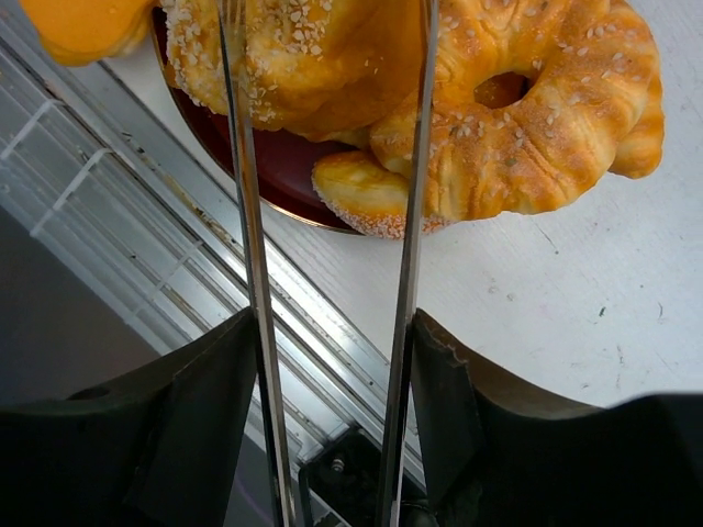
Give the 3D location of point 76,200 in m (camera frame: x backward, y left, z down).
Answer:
(-0.335, 0.216, -0.055)

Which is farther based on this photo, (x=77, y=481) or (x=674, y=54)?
(x=674, y=54)

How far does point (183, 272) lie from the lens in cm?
34.5

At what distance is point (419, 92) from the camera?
0.217 m

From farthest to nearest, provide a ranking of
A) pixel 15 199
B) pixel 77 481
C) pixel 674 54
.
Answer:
pixel 15 199, pixel 674 54, pixel 77 481

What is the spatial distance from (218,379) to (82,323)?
31.6cm

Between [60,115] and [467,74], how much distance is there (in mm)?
298

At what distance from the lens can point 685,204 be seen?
31.7cm

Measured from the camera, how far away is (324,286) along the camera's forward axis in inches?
13.37

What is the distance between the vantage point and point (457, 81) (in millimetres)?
228

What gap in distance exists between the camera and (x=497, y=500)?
0.066m

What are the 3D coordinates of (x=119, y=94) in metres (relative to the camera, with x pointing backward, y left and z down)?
(-0.320, 0.175, -0.132)

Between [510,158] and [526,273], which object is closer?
[510,158]

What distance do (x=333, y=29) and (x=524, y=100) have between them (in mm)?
103

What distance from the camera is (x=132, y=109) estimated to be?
0.322 metres

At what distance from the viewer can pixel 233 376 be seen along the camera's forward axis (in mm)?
116

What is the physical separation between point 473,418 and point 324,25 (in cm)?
15.6
